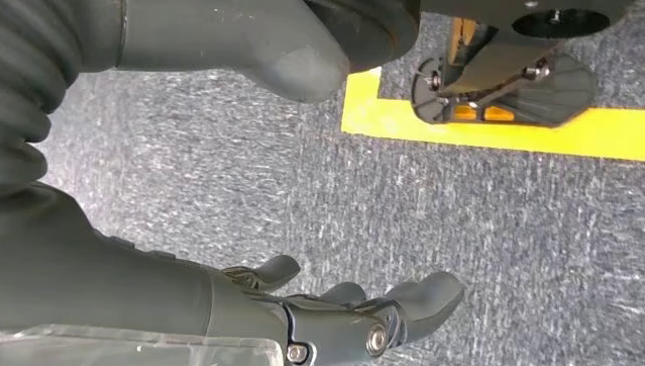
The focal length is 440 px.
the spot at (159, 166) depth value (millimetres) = 1279
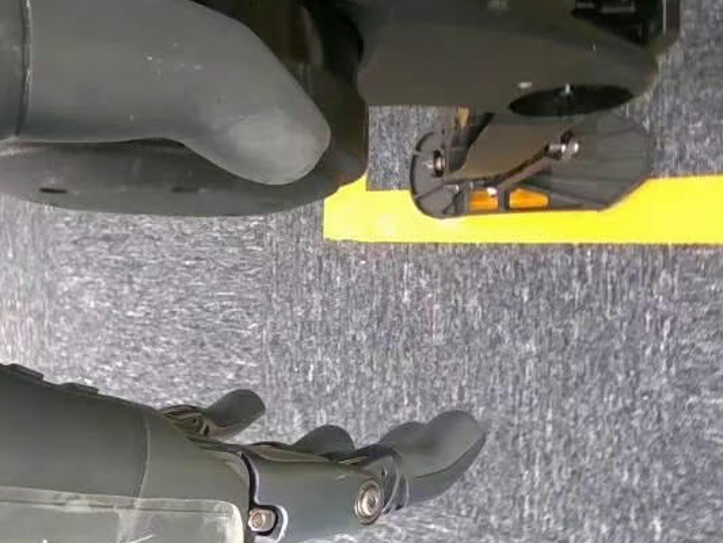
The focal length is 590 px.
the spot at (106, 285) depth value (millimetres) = 1224
